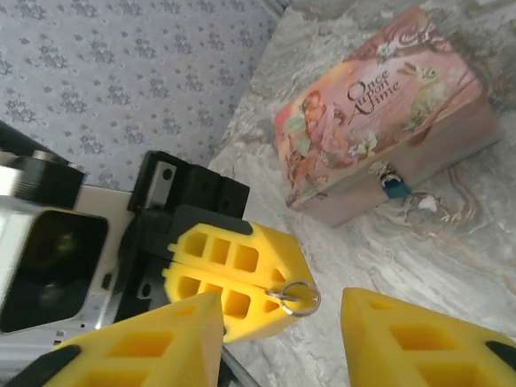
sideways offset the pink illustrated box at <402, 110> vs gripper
right: 13.2 cm
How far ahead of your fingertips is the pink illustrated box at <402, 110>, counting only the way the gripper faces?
29.2 cm
